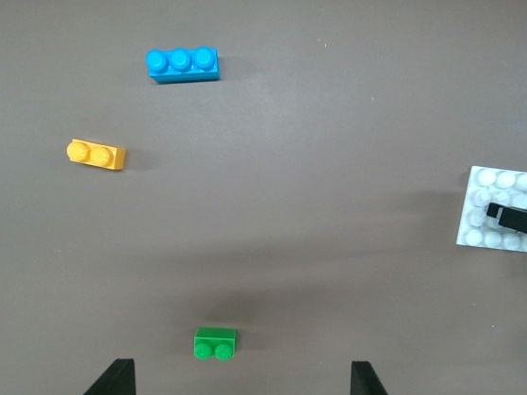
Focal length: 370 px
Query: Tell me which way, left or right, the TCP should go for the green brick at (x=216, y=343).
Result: Going by the photo, left.
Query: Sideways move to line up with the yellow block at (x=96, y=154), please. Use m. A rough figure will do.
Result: It comes to 0.23 m left.
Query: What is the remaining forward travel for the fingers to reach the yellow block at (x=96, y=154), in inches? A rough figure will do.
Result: It's 14 in.
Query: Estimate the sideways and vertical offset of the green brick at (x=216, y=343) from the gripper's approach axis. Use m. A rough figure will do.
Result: Move the gripper 0.07 m left and 0.15 m down.
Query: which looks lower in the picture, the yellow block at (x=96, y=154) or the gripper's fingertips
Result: The gripper's fingertips are lower in the picture.
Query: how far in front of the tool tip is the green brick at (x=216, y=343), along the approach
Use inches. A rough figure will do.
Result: About 15 in, forward only.
